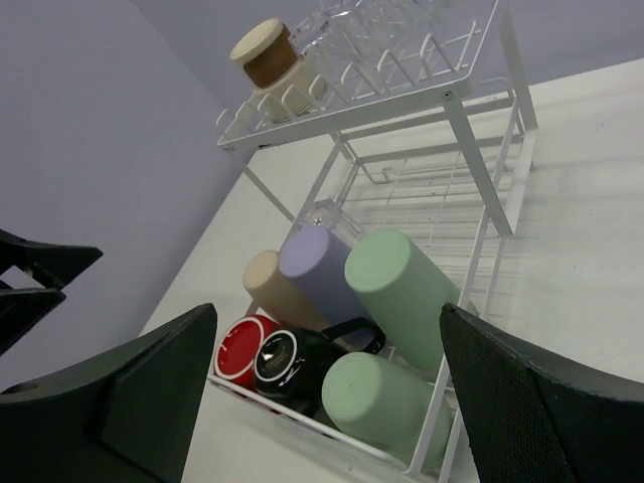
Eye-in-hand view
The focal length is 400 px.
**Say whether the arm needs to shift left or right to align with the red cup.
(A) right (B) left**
B

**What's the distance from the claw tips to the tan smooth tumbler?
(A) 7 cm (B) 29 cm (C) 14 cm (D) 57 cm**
B

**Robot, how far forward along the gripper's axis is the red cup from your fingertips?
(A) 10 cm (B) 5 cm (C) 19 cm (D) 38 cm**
A

